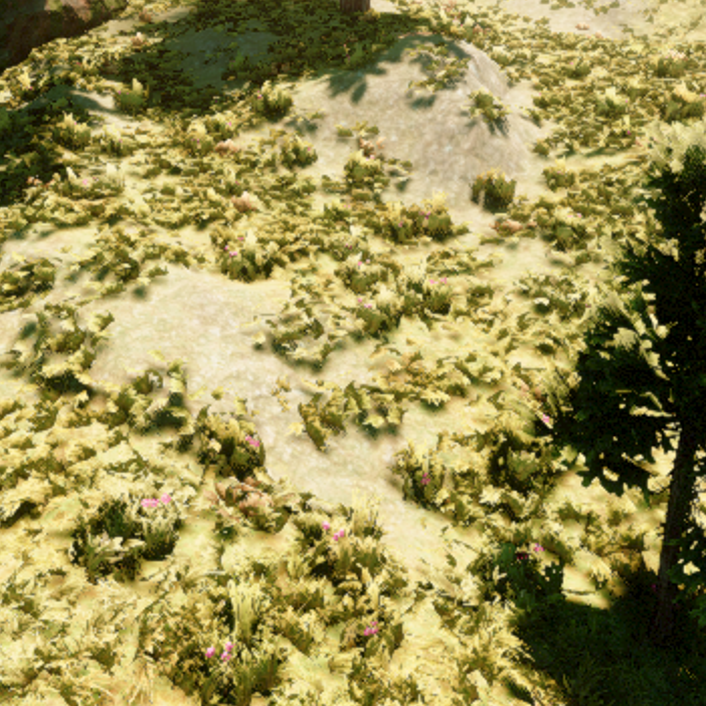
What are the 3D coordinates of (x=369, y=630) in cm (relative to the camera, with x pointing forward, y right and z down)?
(414, 7, 163)

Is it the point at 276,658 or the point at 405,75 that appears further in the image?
the point at 405,75

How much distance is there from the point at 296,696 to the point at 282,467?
2079 millimetres

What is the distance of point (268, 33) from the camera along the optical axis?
14.5 meters

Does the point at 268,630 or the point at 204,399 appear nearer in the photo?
the point at 268,630

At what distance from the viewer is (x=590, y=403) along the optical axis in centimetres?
424

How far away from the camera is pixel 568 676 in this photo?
14.0ft

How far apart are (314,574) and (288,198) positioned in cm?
609

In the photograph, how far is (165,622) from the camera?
12.9ft

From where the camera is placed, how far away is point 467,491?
6.01m

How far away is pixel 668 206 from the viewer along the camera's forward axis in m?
4.14

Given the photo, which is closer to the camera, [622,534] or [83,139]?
[622,534]

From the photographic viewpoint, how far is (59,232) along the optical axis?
722 centimetres

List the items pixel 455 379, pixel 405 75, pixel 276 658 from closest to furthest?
pixel 276 658
pixel 455 379
pixel 405 75

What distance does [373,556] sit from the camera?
15.3 ft

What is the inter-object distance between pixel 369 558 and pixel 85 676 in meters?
1.91

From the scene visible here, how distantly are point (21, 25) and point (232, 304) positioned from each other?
452 inches

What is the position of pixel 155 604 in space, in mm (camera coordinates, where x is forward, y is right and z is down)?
(4110, -1231, 1521)

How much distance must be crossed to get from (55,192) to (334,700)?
716cm

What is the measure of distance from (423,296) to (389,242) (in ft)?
4.31

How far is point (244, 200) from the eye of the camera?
28.5 feet

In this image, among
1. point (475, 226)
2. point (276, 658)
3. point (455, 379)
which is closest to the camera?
point (276, 658)

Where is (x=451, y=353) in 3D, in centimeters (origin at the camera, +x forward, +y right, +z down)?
(729, 106, -4)
